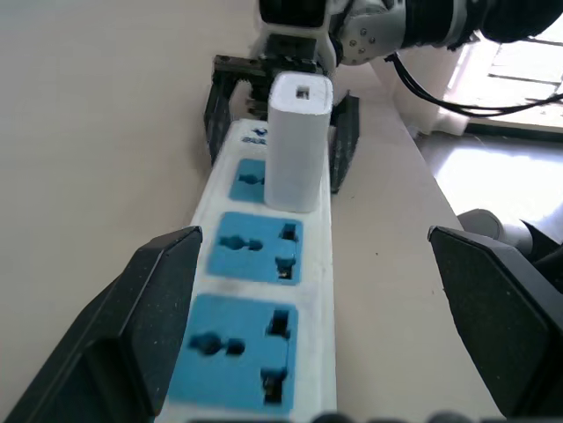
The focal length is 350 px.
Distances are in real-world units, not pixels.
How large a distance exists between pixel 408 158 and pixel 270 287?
0.589ft

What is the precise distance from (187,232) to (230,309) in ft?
0.101

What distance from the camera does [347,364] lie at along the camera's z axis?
13.4cm

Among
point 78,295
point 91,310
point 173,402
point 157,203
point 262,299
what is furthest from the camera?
point 157,203

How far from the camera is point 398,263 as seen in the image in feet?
0.573

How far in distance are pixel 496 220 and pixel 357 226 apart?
0.269 meters

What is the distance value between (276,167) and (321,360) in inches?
2.78

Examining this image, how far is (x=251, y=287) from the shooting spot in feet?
0.380

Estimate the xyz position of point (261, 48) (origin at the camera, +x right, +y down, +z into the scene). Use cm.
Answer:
(-1.4, -11.6, 24.2)

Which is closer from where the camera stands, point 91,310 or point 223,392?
point 91,310

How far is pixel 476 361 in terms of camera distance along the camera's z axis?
7.9 cm

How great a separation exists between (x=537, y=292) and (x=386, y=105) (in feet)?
0.929

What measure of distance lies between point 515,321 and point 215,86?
0.206 m

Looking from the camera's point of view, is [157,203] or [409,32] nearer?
[157,203]

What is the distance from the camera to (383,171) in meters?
0.237

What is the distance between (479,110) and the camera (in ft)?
1.136

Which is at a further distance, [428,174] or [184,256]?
[428,174]

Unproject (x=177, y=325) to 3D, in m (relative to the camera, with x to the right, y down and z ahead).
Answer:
(-0.026, 0.028, 0.086)

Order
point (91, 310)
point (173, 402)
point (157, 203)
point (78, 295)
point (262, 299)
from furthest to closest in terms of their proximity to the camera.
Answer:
point (157, 203)
point (78, 295)
point (262, 299)
point (173, 402)
point (91, 310)

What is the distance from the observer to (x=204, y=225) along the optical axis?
135 mm

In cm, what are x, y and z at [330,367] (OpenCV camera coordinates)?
(1.4, 4.4, 10.0)

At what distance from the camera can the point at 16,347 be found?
12.3 cm

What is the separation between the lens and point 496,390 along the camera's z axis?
0.237 ft
